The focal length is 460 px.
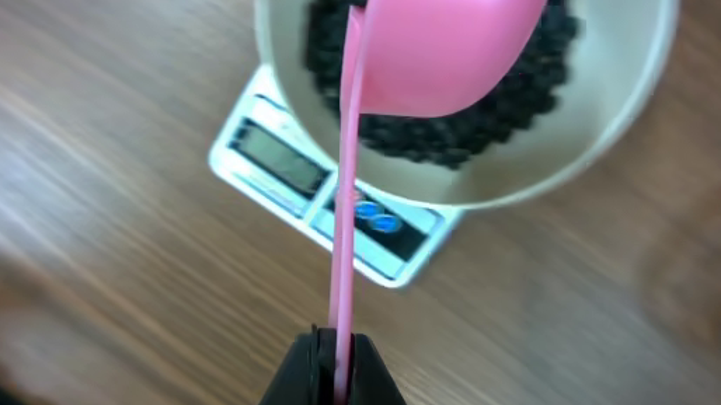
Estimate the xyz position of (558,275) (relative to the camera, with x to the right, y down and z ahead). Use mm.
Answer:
(133, 49, 314)

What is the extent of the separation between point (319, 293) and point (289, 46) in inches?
7.01

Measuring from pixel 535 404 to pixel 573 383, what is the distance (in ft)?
0.099

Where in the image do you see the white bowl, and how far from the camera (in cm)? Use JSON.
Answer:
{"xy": [633, 65], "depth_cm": 19.9}

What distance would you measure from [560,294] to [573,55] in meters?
0.162

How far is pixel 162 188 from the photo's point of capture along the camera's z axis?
12.39 inches

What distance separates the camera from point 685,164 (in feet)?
0.970

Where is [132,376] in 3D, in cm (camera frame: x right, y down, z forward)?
(-17.8, 13.5, 34.6)

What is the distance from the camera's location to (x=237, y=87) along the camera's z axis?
29.8 centimetres

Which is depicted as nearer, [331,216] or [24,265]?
[331,216]

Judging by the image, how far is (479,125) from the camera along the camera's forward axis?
242mm

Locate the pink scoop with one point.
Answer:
(450, 23)

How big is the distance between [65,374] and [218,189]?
0.202 m

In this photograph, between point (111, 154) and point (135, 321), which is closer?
point (111, 154)

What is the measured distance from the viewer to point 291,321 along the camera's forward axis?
1.081ft

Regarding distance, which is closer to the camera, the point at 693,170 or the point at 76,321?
the point at 693,170

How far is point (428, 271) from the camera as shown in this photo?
0.317m

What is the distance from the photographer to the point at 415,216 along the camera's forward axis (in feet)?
0.943

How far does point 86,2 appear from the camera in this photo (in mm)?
292
